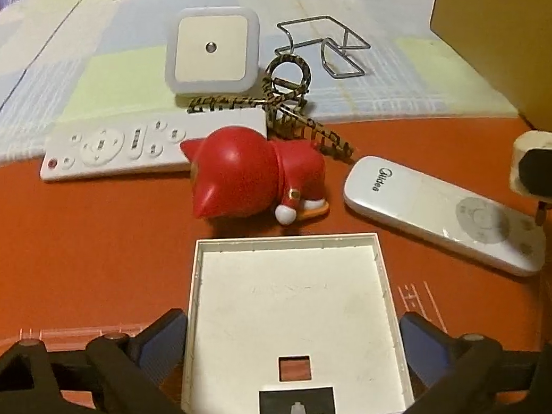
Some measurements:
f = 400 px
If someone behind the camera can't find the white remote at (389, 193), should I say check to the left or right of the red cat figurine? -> right
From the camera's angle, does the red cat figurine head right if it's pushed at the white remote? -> yes
